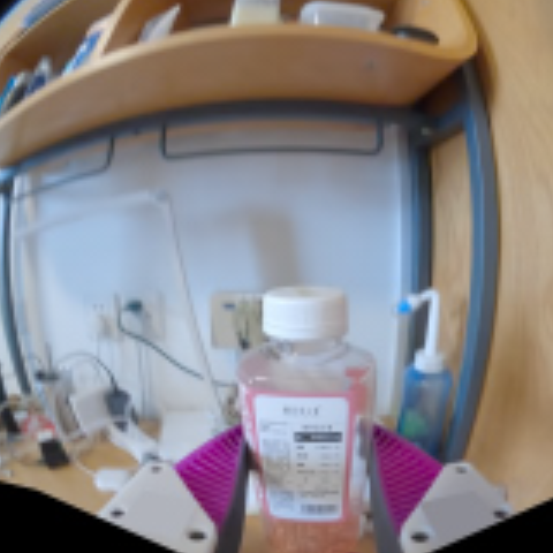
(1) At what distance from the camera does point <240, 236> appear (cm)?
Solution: Approximately 47.9 cm.
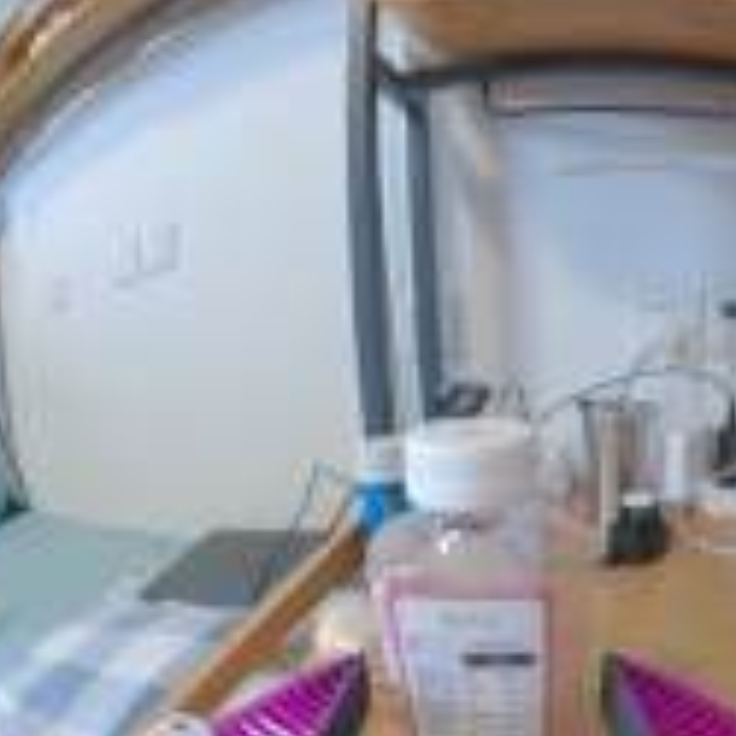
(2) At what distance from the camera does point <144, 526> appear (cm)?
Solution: Approximately 93.4 cm.
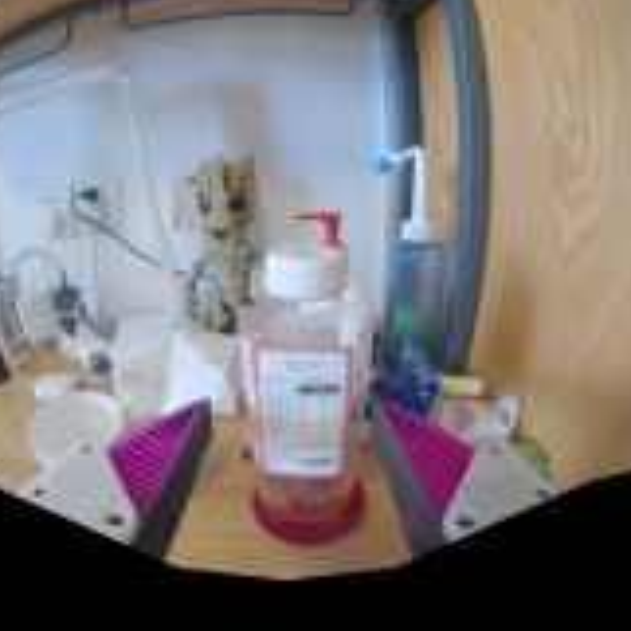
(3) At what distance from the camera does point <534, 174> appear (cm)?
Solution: Approximately 22.8 cm.
